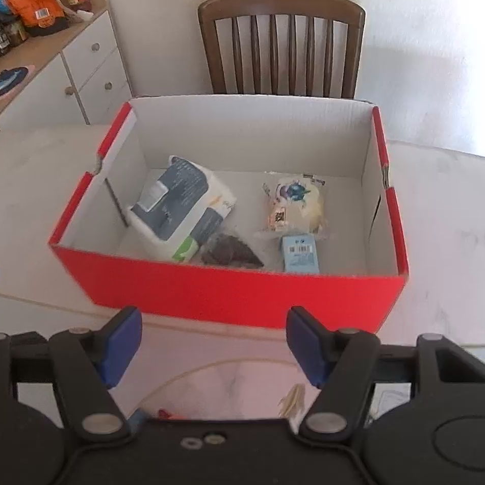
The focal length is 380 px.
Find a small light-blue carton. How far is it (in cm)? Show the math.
Location: (299, 255)
Edge pixels: (282, 257), (317, 252)
Size in pixels = √((317 - 282)² + (257 - 252)²) = 35 px
True size ≈ 3.3 cm
Depth = focal length · true size / size in pixels = 380 · 3.3 / 35 = 35.8 cm
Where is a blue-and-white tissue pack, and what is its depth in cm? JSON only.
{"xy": [180, 210], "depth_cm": 38.4}
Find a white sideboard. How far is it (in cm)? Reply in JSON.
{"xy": [60, 80], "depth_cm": 82.4}
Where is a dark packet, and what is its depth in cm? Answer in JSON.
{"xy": [230, 252], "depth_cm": 37.5}
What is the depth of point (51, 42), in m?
0.840
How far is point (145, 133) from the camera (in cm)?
44.4
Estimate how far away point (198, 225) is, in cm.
38.7
